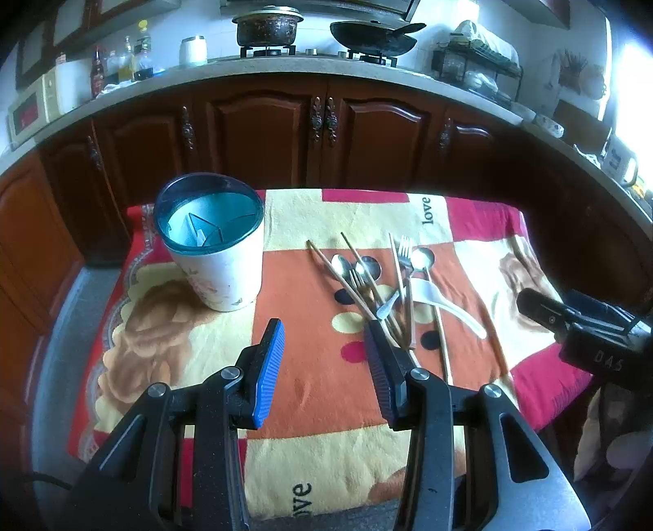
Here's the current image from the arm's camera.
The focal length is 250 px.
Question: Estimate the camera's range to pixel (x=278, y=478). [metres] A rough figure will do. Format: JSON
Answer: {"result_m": 0.17}

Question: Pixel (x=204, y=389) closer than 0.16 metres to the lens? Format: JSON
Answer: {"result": true}

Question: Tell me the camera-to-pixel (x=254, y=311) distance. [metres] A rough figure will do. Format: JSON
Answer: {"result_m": 0.31}

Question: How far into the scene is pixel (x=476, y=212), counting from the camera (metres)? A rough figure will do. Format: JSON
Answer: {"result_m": 0.45}

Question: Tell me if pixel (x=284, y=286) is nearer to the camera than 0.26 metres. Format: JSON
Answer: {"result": false}

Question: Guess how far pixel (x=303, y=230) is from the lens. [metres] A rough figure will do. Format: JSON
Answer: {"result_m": 0.40}

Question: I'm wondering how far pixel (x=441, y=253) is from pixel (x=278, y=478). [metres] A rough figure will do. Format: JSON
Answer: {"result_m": 0.41}

